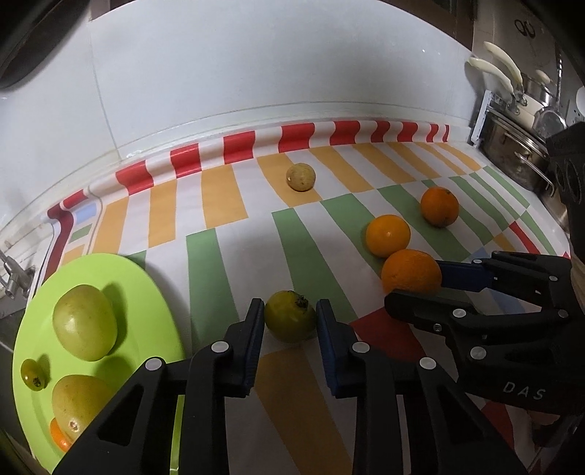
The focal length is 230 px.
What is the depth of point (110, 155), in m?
0.197
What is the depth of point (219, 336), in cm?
12.6
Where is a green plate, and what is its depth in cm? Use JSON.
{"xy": [147, 330], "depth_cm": 11.0}
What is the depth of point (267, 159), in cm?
26.4
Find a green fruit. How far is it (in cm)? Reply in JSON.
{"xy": [289, 315], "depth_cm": 10.8}
